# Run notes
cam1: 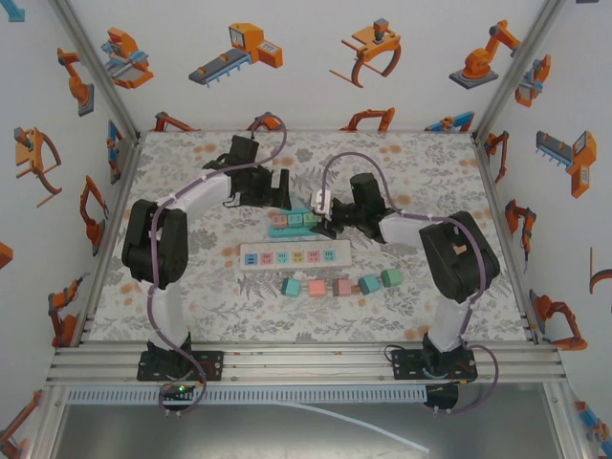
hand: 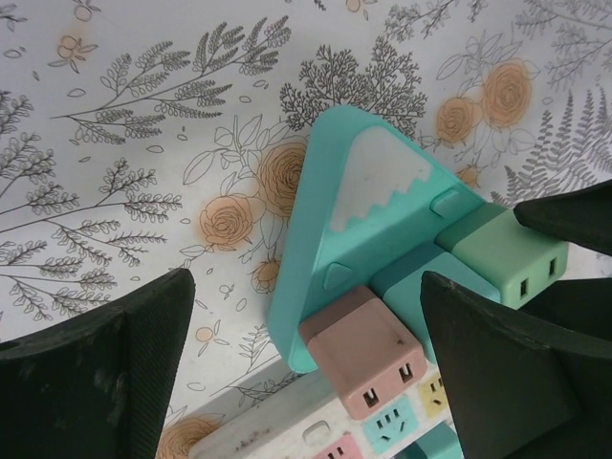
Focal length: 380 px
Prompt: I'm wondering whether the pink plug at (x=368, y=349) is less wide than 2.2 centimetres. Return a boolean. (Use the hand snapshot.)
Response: False

